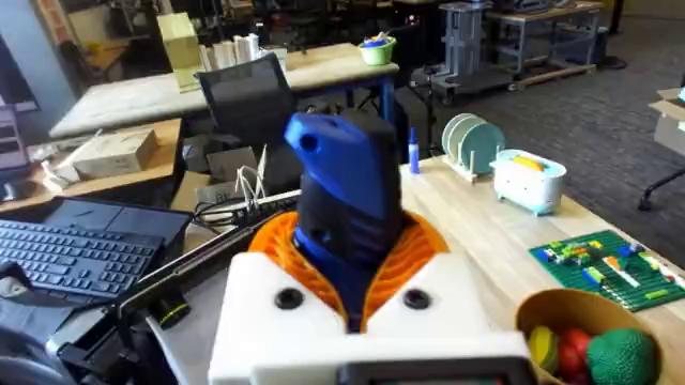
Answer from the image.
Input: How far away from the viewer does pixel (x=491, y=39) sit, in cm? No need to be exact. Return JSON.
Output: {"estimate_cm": 431}
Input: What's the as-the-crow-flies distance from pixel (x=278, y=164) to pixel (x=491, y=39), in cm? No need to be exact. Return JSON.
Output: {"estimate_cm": 357}
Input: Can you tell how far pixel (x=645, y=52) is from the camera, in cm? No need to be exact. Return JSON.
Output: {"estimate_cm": 470}
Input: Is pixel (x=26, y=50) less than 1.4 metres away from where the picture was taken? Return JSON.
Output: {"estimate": false}
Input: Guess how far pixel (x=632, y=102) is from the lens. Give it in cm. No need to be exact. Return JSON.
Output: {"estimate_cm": 346}
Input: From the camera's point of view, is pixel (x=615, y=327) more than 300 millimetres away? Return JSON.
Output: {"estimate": true}
